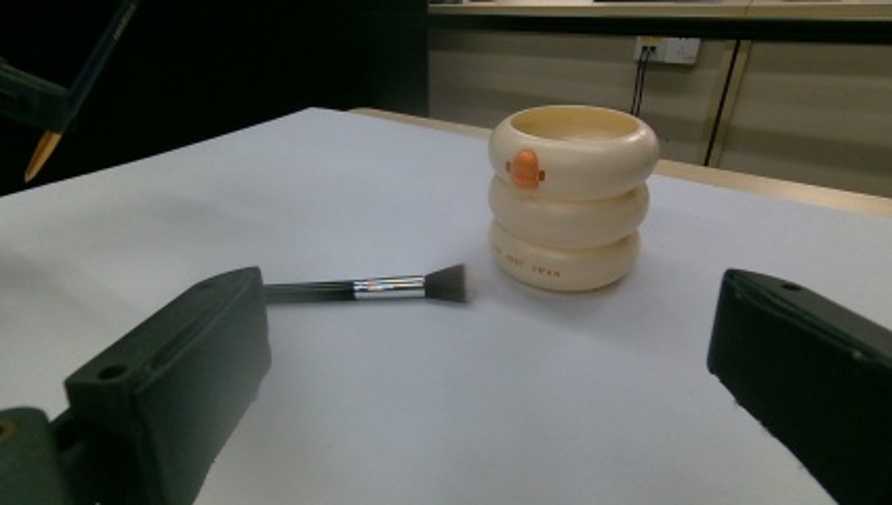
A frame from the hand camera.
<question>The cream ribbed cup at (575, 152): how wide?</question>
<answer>0.096 m</answer>
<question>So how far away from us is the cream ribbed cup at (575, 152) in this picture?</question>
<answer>0.245 m</answer>
